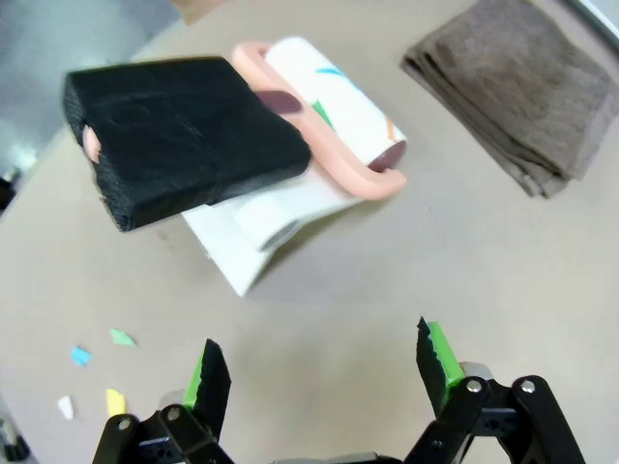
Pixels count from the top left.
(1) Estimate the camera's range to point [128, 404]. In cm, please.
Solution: 24.2 cm.
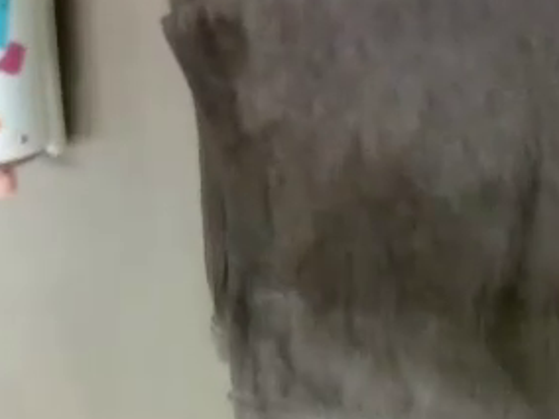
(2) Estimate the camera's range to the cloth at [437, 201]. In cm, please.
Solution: 20.4 cm.
